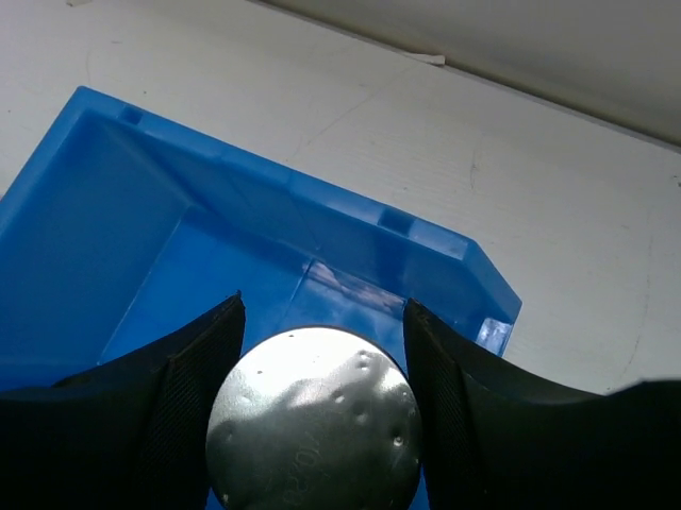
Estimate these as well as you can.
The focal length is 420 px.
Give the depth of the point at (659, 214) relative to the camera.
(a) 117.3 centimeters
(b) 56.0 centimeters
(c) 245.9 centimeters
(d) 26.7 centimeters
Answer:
d
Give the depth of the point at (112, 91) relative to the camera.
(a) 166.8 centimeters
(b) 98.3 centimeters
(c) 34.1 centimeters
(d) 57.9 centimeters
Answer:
c
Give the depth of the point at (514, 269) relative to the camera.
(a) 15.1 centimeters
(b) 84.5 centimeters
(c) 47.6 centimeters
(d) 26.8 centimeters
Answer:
d
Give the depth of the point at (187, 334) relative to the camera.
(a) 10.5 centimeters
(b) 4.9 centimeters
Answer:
a
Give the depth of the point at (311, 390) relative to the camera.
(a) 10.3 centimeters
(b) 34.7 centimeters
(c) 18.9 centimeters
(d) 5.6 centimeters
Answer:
a
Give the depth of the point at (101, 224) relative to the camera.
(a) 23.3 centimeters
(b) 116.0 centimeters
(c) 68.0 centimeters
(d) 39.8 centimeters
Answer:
a
